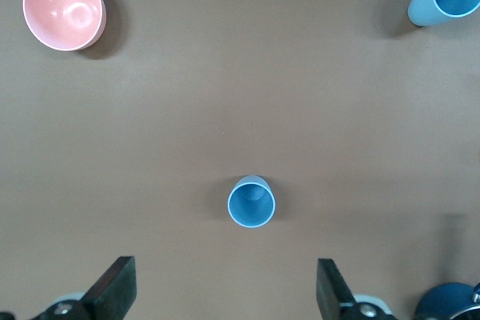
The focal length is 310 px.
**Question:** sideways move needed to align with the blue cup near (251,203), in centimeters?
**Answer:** right: 1.9 cm

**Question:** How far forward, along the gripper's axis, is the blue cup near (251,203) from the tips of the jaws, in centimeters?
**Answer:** around 42.2 cm

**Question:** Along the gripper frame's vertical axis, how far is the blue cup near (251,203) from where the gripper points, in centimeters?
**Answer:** down: 8.6 cm

